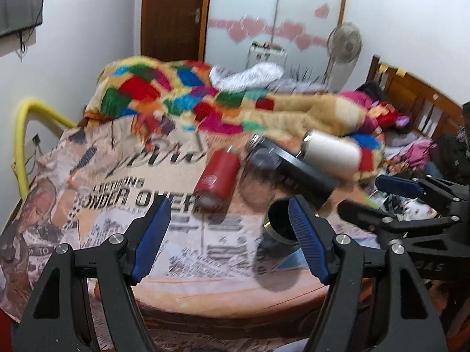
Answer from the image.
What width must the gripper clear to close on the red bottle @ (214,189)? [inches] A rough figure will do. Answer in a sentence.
The red bottle @ (214,189) measures 2 in across.
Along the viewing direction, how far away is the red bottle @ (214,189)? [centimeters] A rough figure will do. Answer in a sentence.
In camera coordinates, the red bottle @ (214,189) has a depth of 32 cm.
